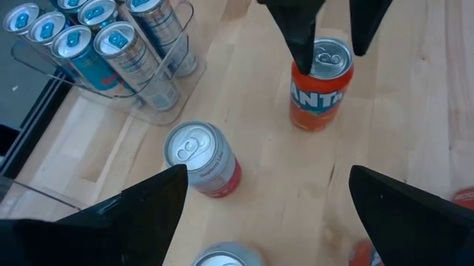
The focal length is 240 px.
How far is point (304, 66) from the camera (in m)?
0.225
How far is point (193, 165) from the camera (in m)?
0.227
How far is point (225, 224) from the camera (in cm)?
31.7
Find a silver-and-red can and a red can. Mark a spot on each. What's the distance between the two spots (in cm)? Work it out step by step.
Silver-and-red can: pixel (196, 148), depth: about 23.3 cm
Red can: pixel (318, 88), depth: about 24.9 cm
Difference in the image plane: about 13.8 cm
Depth difference = 24.9 - 23.3 = 1.6 cm
Total distance = sqrt(difference in the image plane^2 + depth difference^2) = sqrt(13.8^2 + 1.6^2) = 13.9 cm
